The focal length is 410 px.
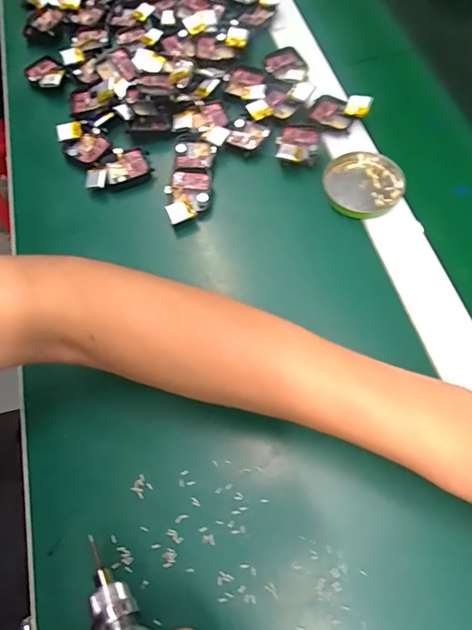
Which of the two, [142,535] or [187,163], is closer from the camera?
[142,535]

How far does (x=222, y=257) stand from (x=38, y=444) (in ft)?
0.655

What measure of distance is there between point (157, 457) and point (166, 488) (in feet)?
0.069

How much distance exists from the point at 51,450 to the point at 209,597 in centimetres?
14.6

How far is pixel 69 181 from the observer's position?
400 mm

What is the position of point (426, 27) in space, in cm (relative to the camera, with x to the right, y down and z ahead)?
(51.3, -77.3, 111.5)

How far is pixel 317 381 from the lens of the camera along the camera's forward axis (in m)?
0.207

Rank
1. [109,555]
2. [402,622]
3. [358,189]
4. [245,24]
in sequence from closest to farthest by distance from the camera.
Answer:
[402,622] < [109,555] < [358,189] < [245,24]

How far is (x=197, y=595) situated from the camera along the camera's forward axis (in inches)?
9.90

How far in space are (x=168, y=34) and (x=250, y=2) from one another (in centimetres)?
10.7

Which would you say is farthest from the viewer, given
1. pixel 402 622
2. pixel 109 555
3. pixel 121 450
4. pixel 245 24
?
pixel 245 24

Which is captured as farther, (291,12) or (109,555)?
(291,12)

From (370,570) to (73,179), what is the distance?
1.301ft

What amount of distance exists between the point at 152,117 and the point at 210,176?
8.5 centimetres

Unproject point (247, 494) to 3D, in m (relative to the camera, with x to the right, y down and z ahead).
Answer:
(0.007, 0.117, 0.271)

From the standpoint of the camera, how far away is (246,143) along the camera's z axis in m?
0.379

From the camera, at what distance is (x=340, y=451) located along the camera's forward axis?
268 mm

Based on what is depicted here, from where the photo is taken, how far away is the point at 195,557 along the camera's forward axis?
0.850ft

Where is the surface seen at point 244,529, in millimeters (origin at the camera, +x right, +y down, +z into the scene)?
(5, 136, 263)

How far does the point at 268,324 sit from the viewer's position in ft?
0.740

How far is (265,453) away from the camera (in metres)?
0.279

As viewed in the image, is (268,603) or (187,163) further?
(187,163)

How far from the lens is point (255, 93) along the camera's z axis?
0.391 meters
